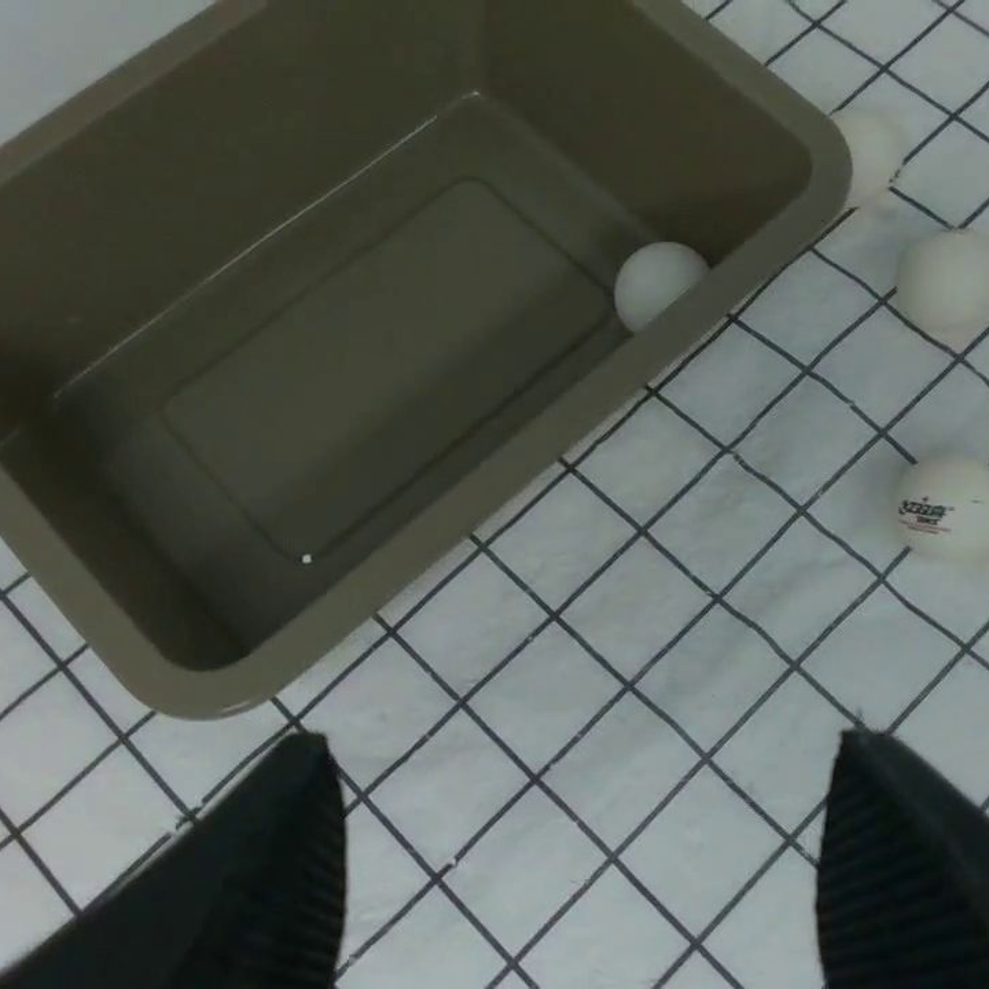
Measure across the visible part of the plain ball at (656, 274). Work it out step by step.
Actual span ≈ 3.8 cm
Opposite edges: (616, 310), (689, 247)
Apparent span = √((689 − 616)² + (310 − 247)²) = 96 px
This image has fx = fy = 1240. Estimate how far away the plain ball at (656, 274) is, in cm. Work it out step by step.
Distance = focal length × actual span ÷ apparent span = 1240 × 3.8 ÷ 96 = 49.1 cm
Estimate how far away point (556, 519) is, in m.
0.485
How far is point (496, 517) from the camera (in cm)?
48.7
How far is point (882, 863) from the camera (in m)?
0.099
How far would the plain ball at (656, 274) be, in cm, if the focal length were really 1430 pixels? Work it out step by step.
Distance = focal length × actual span ÷ apparent span = 1430 × 3.8 ÷ 96 = 56.6 cm
